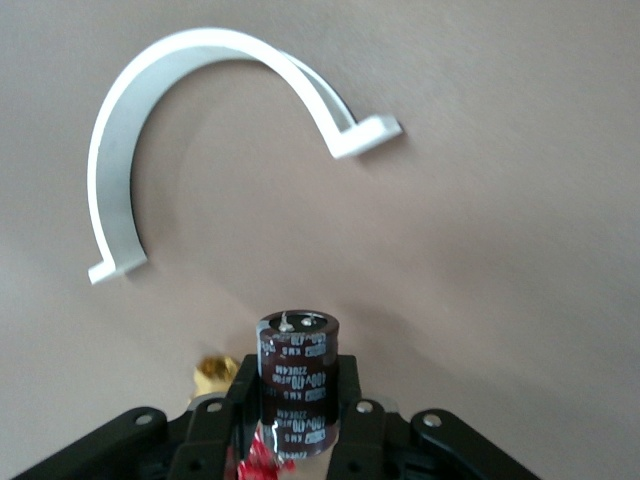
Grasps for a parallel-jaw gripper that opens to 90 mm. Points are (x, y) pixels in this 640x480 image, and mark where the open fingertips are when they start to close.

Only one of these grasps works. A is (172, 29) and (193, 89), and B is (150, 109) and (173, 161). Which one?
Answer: A

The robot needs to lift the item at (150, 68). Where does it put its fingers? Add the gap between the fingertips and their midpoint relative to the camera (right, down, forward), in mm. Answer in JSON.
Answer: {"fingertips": [[145, 29], [177, 123]], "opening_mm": 53, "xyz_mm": [-87, -91, 209]}

